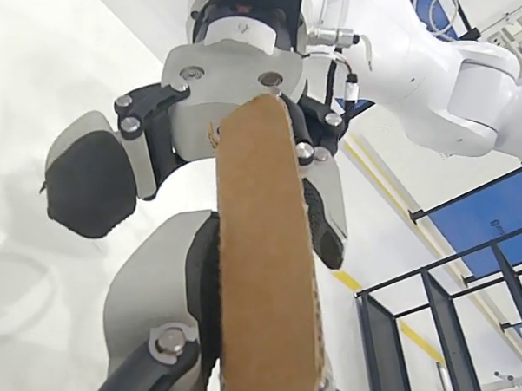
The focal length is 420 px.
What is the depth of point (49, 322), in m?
0.31
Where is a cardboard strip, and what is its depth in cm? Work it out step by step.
Location: (263, 269)
Edges: (220, 281), (315, 278)
Size in the image = √((315 − 220)² + (281 − 278)²) = 95 px
Real size ≈ 2.3 cm
Depth = focal length × real size ÷ size in the image = 420 × 2.3 ÷ 95 = 10.2 cm
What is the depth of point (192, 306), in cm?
9.6
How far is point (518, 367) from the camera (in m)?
3.87
